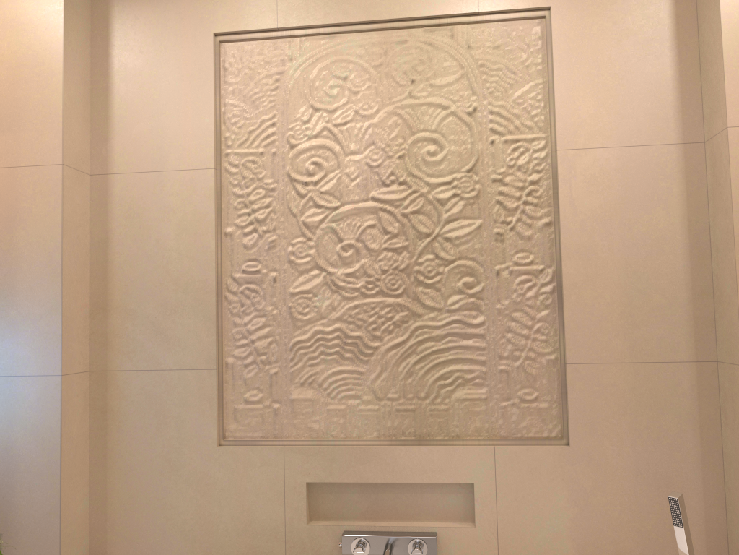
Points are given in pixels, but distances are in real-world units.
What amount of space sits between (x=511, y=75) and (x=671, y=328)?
0.90 meters

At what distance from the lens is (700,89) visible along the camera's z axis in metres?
1.89

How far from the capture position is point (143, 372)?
2.04 m

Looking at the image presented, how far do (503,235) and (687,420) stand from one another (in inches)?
29.5

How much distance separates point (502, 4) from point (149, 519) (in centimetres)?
194

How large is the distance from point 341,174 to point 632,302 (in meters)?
0.96

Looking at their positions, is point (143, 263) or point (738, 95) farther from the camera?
point (143, 263)

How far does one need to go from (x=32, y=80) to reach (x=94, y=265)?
0.60 meters

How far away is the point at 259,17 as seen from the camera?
2.07m

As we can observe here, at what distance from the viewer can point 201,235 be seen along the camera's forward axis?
6.71 feet

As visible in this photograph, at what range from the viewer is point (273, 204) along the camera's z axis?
2.05 meters

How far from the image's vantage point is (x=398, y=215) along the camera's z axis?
6.57 ft

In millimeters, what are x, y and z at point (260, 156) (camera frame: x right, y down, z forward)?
(-351, -390, 2067)

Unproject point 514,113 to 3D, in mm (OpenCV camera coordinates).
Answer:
(447, -507, 1978)

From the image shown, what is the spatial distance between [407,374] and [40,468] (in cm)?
113

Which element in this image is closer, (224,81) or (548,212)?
(548,212)

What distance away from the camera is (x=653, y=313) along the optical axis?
187 centimetres

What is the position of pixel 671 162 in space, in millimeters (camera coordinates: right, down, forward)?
(891, -340, 1888)

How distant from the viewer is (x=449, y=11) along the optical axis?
78.5 inches

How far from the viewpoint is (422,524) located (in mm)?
1932

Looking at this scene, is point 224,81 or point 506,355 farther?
point 224,81
